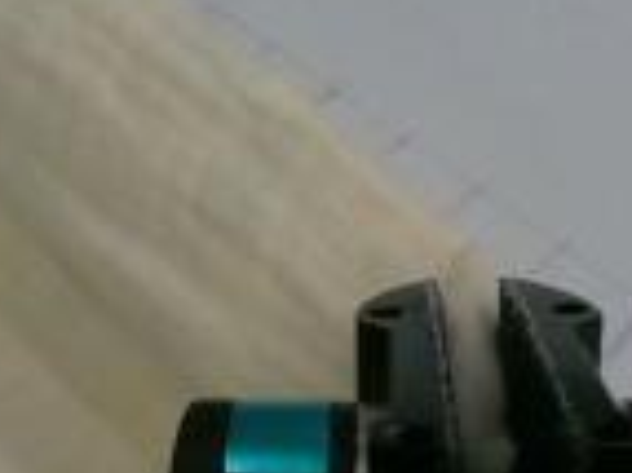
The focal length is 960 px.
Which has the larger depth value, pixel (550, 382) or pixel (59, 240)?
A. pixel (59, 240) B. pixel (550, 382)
A
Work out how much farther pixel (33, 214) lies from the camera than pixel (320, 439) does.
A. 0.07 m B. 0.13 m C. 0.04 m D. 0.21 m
A
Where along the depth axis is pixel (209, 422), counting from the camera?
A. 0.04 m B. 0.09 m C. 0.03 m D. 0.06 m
B
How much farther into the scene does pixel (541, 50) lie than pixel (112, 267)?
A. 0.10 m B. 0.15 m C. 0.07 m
C
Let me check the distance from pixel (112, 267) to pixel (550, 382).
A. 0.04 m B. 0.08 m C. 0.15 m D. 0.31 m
B
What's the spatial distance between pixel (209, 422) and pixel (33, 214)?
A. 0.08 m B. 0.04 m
A
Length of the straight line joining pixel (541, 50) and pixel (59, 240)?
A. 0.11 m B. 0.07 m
A
